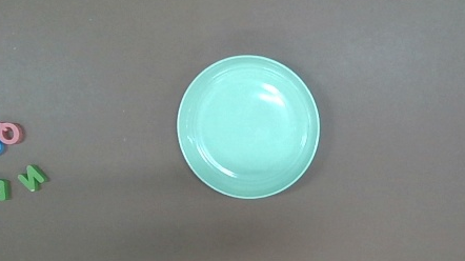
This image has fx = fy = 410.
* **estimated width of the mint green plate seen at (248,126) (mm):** 198
